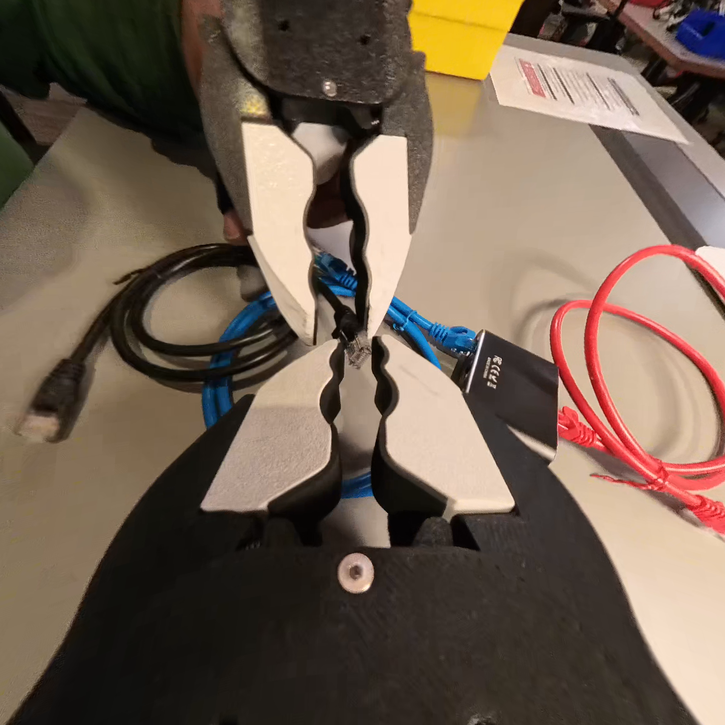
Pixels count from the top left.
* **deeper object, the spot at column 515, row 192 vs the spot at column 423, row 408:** the spot at column 515, row 192
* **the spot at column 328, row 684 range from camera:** 4 centimeters
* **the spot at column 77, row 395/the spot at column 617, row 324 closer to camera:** the spot at column 77, row 395
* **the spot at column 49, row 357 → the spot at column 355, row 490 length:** 18 centimeters
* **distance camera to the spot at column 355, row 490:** 15 centimeters
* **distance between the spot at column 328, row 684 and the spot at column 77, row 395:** 19 centimeters
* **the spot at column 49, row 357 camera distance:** 17 centimeters
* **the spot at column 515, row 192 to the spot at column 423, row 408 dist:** 32 centimeters
